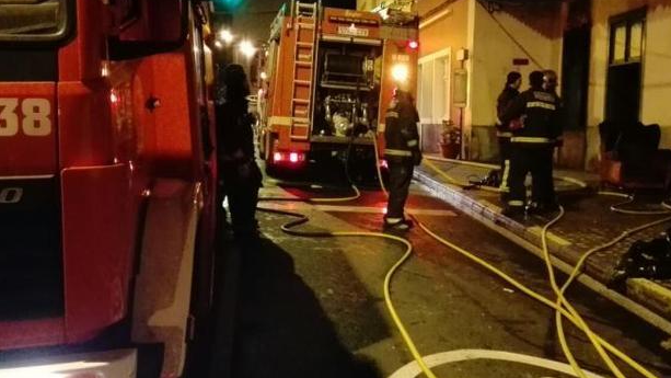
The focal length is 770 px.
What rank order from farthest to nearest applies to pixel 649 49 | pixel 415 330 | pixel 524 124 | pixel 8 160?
pixel 649 49
pixel 524 124
pixel 415 330
pixel 8 160

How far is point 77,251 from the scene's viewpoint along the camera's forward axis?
8.15 ft

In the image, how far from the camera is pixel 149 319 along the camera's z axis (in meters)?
2.83

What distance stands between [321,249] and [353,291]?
1.68 meters

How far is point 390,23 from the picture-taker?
1342 centimetres

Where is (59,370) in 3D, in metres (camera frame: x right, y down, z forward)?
(-0.84, 0.56, 2.42)

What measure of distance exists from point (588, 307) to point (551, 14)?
41.9ft

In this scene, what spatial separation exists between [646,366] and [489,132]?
13.8 metres

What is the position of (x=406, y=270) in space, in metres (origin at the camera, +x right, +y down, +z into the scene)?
(0.67, 0.76, 7.20)

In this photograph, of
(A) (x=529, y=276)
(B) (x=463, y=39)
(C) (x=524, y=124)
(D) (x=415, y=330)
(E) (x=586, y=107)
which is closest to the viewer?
(D) (x=415, y=330)

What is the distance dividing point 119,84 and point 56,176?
50 centimetres

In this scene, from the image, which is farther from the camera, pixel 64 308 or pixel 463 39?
pixel 463 39

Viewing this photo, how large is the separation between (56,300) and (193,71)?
2099mm

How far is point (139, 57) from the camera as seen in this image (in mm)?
2917

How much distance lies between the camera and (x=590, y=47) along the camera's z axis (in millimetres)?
15373

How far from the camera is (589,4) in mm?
15347

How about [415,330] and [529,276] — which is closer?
[415,330]

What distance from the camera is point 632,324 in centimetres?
570

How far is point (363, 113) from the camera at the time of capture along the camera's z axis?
546 inches

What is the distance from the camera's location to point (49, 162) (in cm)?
245

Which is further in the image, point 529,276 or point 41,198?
point 529,276

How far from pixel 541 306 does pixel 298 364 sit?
7.66ft

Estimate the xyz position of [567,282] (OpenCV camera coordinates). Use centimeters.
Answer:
(198, 80, 653)
